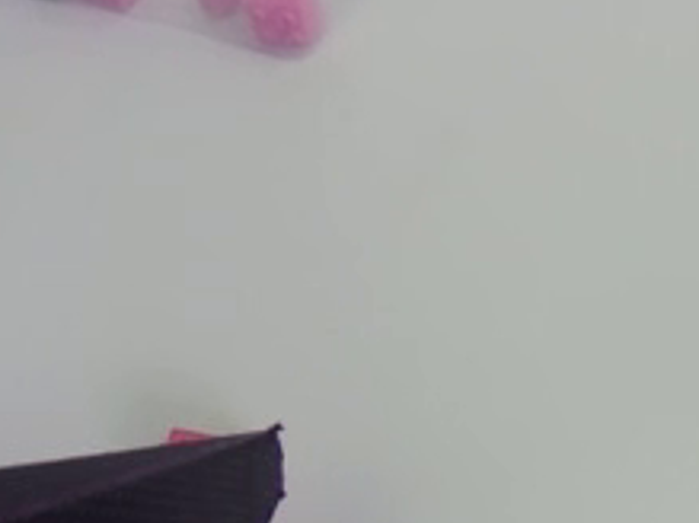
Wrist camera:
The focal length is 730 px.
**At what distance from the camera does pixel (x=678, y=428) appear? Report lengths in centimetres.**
About 23.9 cm from the camera.

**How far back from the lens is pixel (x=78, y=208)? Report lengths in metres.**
Depth: 0.329 m.

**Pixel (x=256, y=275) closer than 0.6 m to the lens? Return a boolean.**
true

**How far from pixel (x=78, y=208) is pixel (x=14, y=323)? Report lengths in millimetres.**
About 62 mm, straight-line.

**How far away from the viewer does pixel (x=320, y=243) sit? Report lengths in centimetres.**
Around 30.0 cm.

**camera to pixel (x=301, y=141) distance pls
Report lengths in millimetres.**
Pixel (x=301, y=141) sits about 330 mm away.

